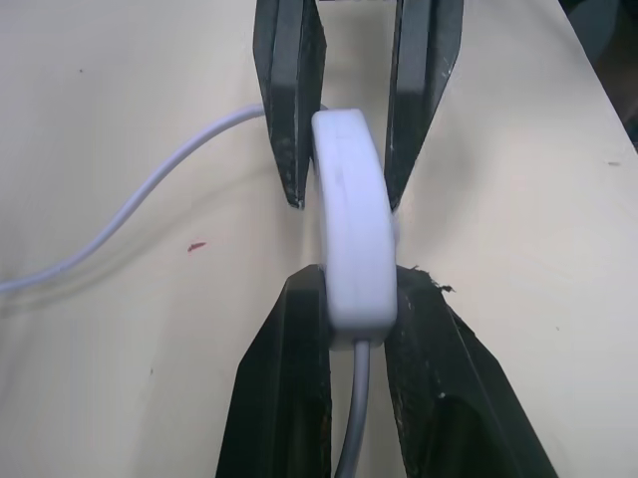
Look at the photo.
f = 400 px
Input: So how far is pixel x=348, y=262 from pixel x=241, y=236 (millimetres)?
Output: Somewhere around 76 millimeters.
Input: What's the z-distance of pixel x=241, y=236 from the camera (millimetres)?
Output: Pixel x=241, y=236 sits about 142 millimeters away.
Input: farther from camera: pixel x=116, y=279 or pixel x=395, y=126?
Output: Pixel x=116, y=279 lies farther out.
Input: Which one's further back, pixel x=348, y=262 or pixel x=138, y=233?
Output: The more distant is pixel x=138, y=233.
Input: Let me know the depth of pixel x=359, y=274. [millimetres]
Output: Pixel x=359, y=274 sits about 72 millimeters away.
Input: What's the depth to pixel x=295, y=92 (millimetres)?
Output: Its depth is about 91 millimeters.
